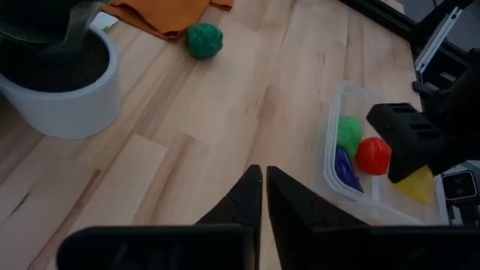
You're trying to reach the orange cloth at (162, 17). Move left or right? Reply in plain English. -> From what I can see, left.
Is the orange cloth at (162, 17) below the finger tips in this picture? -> No.
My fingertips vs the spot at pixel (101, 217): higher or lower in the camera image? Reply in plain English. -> The fingertips are higher in the camera image.
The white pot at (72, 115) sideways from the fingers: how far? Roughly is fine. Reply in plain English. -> Something like 159 mm to the left.
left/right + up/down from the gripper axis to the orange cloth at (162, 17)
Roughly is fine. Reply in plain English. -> Move 128 mm to the left and 101 mm up.
